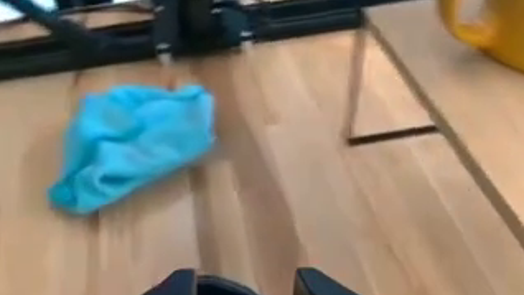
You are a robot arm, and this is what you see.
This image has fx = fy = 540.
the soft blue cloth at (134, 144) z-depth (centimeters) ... 53.2
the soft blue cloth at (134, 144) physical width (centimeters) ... 17.7
